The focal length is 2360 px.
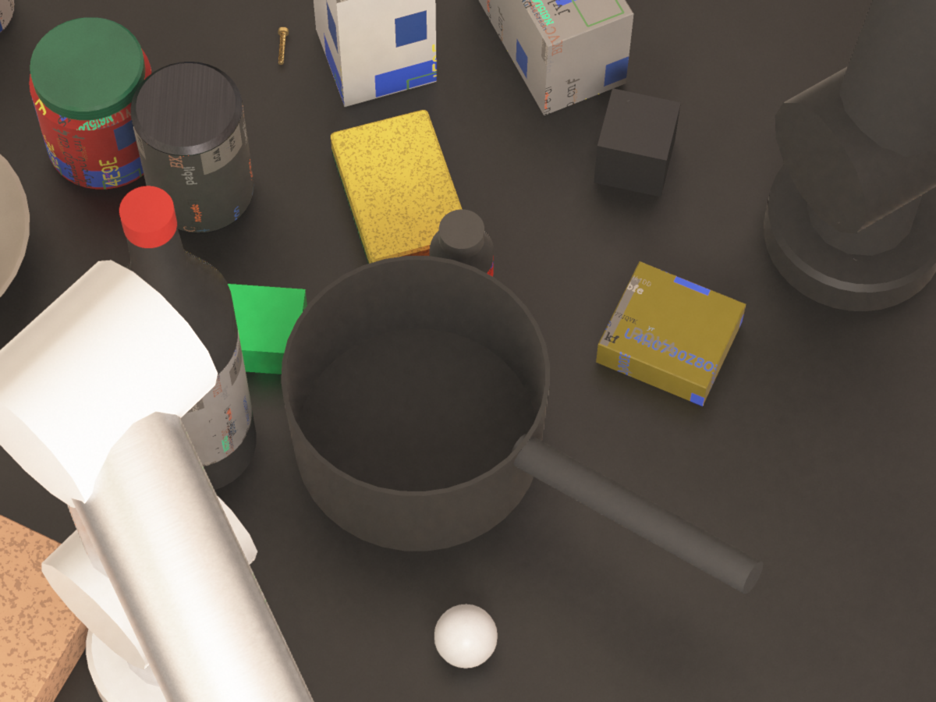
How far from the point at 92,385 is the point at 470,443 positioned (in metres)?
0.49

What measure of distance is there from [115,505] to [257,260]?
0.53 meters

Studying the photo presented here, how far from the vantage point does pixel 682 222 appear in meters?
1.65

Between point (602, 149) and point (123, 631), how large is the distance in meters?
0.52

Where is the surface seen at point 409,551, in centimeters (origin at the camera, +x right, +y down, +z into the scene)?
(-3.8, 13.1, 153.8)

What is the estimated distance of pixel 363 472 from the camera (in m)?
1.56

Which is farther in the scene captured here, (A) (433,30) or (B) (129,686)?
(A) (433,30)

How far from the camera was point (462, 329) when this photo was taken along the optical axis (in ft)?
5.24

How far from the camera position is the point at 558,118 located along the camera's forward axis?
169.1 cm

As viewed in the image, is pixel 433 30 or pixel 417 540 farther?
pixel 433 30

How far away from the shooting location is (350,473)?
1558 mm

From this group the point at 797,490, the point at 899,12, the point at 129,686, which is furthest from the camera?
the point at 797,490

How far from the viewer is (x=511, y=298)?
4.980 ft

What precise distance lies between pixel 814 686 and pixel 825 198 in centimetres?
31.3

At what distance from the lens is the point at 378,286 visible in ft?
5.09

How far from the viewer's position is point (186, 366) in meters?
1.14

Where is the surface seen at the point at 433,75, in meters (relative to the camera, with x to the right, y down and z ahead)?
(-0.025, -0.198, 1.696)
